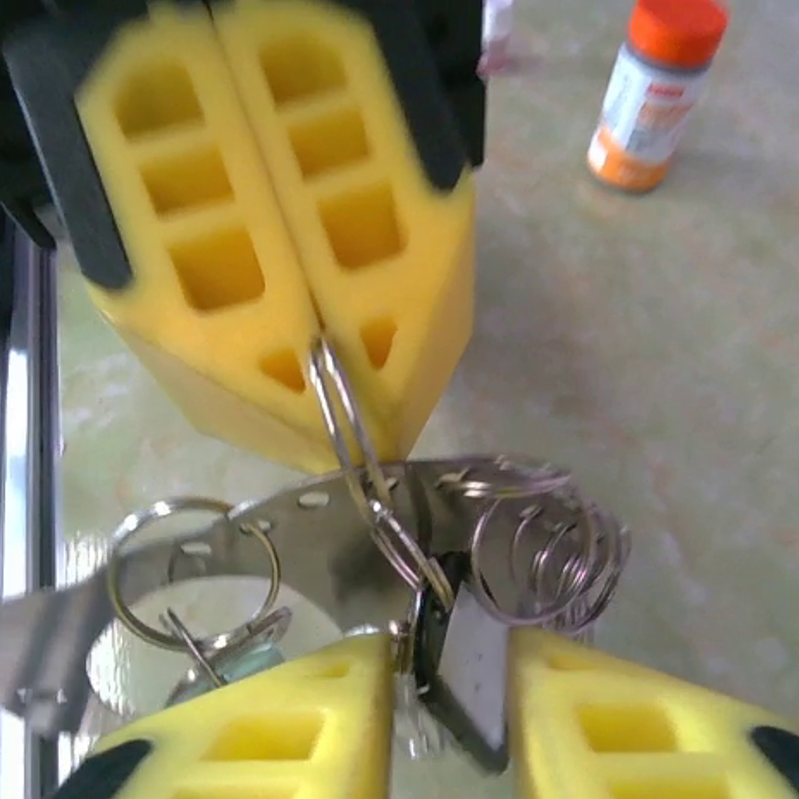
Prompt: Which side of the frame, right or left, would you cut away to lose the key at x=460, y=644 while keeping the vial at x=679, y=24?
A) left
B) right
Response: A

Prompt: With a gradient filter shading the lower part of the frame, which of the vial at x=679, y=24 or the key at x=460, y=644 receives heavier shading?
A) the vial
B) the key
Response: B

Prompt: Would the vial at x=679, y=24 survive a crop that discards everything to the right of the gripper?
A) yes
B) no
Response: B

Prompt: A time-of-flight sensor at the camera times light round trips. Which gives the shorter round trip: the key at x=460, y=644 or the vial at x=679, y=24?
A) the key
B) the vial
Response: A

